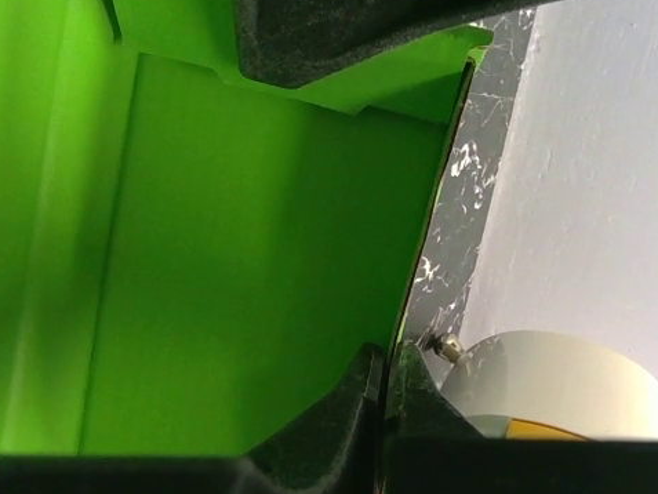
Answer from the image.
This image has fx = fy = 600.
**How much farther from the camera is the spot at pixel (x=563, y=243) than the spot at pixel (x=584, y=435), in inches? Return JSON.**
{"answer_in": 10.0}

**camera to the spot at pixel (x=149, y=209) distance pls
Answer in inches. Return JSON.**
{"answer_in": 6.4}

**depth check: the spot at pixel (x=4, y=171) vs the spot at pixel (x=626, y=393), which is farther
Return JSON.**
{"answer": "spot at pixel (x=626, y=393)"}

